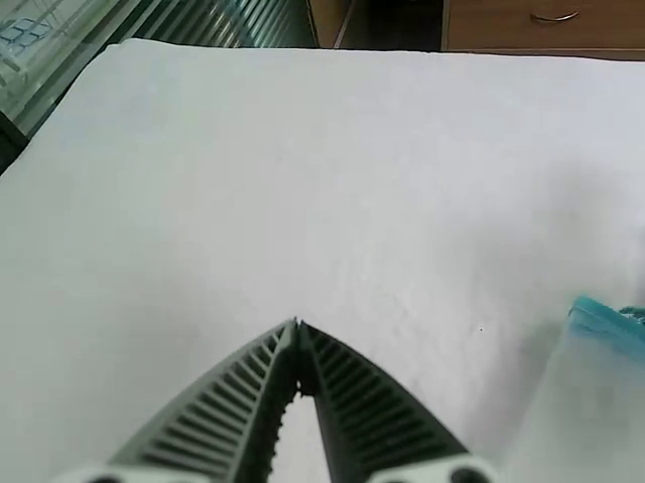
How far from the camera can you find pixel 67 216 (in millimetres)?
421

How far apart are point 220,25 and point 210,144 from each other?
1.683 ft

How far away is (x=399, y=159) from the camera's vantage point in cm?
39.3

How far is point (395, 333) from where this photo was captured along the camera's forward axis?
306 mm

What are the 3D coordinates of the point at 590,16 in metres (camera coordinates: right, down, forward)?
(0.636, -0.535, 1.081)

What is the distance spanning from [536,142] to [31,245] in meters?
0.447

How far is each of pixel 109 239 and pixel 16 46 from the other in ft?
1.079

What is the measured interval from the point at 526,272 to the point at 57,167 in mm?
444

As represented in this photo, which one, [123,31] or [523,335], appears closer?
[523,335]

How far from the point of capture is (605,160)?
35.7 centimetres

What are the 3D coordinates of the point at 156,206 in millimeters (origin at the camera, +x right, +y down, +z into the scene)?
(-149, -31, 409)

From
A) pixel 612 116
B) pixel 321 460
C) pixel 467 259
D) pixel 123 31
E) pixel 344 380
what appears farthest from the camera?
pixel 123 31

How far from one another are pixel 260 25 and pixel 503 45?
0.644 m

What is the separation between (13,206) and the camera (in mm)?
441

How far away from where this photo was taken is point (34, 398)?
326 millimetres

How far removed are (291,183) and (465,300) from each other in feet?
0.580

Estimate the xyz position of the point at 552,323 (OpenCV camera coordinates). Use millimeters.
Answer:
(147, 53, 292)

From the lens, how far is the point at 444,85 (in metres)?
0.436

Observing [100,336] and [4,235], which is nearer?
[100,336]

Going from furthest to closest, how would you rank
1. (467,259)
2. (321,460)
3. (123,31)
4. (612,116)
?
1. (123,31)
2. (612,116)
3. (467,259)
4. (321,460)

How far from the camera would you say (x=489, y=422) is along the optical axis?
10.52 inches

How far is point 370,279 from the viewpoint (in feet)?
1.088

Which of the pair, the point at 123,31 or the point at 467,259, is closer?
the point at 467,259
